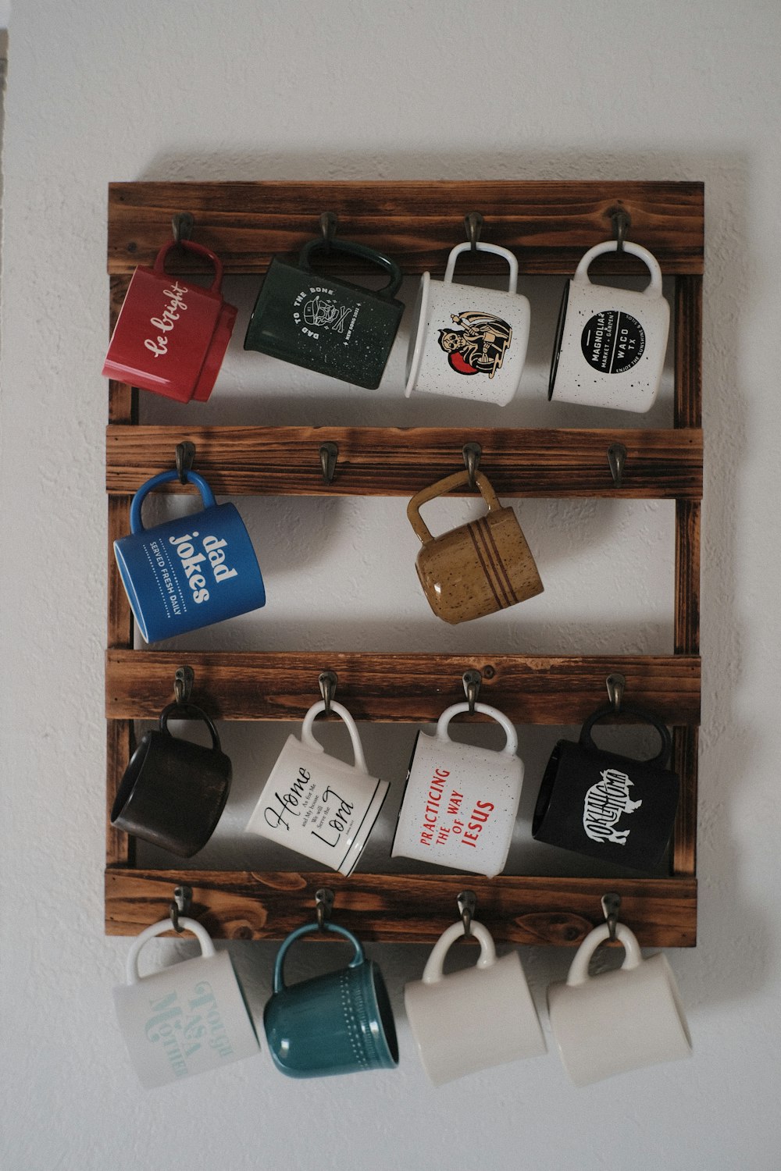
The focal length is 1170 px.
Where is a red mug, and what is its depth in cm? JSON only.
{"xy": [171, 332], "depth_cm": 84.4}
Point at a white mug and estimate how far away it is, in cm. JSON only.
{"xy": [320, 799], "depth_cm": 83.8}
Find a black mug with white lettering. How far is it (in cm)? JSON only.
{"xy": [609, 798], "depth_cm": 83.6}
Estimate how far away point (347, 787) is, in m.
0.844
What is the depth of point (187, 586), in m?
0.832
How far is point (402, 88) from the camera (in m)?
0.918
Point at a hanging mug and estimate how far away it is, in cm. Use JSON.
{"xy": [187, 566], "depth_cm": 83.2}
